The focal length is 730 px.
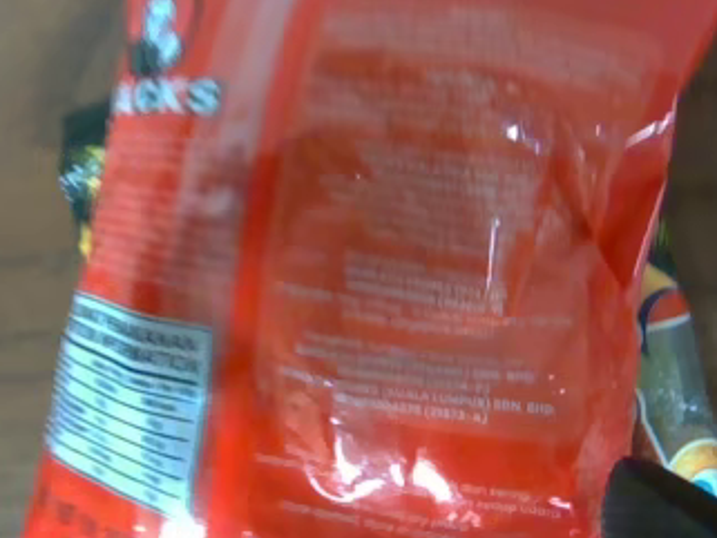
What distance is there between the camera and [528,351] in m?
0.104

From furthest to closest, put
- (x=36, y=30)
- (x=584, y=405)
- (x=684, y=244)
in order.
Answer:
(x=36, y=30), (x=684, y=244), (x=584, y=405)

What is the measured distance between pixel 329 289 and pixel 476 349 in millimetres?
23

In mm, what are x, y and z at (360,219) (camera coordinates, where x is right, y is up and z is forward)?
(0, 7, 107)

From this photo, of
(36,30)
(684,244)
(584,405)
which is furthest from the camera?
(36,30)

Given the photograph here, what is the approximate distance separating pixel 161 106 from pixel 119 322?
3.8cm

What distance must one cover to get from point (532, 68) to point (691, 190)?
44 mm

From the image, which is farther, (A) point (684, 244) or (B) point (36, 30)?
(B) point (36, 30)

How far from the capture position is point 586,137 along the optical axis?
104mm

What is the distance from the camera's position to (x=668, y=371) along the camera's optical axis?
126 mm

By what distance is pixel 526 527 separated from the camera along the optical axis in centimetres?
10.5

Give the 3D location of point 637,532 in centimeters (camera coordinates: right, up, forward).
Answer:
(3.1, -2.9, 8.5)

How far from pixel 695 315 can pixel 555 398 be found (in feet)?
0.141

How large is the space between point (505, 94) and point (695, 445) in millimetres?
65

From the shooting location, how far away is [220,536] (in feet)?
0.376

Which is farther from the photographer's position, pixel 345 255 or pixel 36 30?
pixel 36 30

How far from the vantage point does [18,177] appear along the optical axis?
0.173m

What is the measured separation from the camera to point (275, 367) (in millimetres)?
111

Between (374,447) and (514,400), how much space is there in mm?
21

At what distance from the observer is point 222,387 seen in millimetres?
114

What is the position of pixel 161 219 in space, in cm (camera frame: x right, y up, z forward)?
(-3.3, 0.8, 11.8)

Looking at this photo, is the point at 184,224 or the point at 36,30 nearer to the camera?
the point at 184,224

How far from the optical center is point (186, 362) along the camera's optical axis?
4.55 inches
